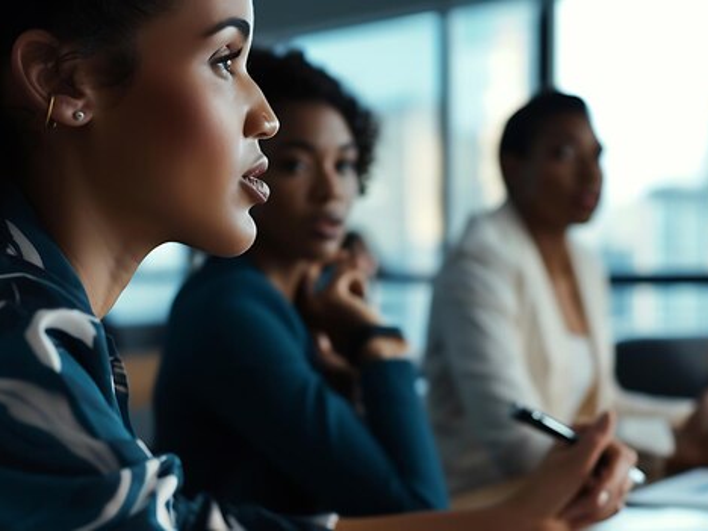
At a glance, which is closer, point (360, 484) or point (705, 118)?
point (360, 484)

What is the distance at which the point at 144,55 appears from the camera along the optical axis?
0.52 meters

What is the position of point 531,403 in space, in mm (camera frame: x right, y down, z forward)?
(204, 158, 1309)

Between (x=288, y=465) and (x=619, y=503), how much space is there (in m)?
0.31

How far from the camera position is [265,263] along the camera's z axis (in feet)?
3.63

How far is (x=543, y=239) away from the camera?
1427mm

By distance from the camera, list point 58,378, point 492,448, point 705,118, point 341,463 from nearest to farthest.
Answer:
point 58,378 < point 341,463 < point 492,448 < point 705,118

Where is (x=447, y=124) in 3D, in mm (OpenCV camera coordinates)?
(404, -611, 4968)

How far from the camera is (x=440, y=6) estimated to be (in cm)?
434

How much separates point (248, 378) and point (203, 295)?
3.6 inches

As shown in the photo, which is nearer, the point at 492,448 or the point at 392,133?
the point at 492,448

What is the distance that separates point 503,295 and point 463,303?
5cm

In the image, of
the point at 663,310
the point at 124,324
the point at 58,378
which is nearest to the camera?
the point at 58,378

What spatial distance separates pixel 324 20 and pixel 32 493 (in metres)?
2.81

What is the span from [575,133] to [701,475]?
1.20ft

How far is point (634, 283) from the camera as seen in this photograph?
361cm

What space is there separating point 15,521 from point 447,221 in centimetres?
458

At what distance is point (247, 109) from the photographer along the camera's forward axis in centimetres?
54

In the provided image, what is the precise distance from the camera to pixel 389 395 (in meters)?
1.05

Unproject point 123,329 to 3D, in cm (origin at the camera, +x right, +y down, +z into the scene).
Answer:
(-79, 22, 398)

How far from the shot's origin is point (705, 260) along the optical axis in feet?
12.0

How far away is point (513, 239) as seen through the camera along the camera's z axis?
1.42 m

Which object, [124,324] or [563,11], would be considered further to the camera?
[124,324]
